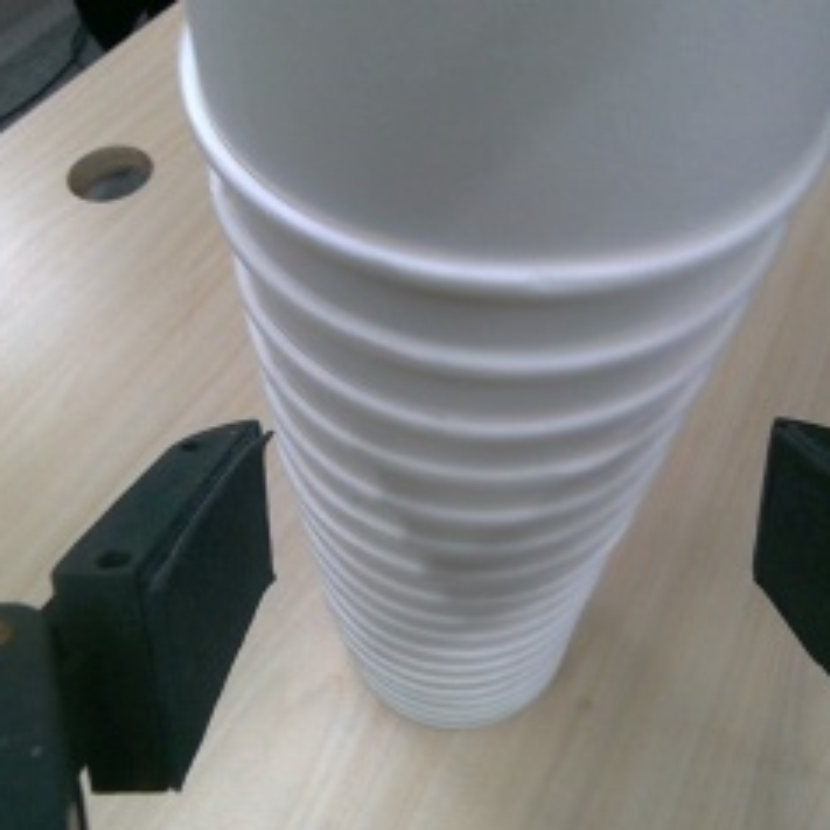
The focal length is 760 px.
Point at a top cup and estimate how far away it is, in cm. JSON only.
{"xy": [530, 131], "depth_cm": 7.8}
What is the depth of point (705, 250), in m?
0.094
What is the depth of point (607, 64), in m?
0.073
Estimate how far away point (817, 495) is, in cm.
8.7
